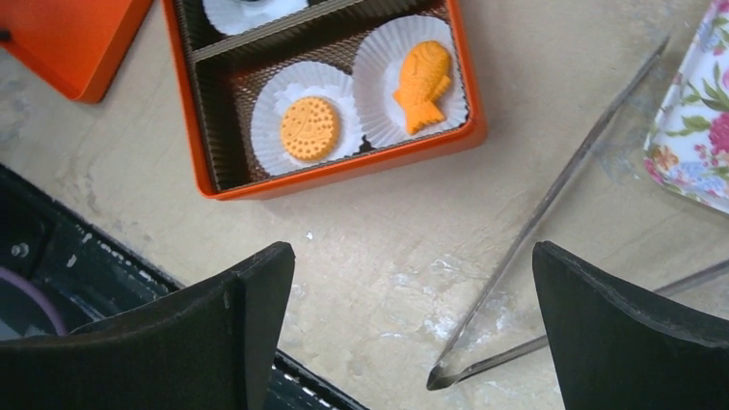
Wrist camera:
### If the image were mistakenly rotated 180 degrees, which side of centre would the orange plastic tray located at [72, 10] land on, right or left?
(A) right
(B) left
A

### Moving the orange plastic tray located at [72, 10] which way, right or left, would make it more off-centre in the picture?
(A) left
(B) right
A

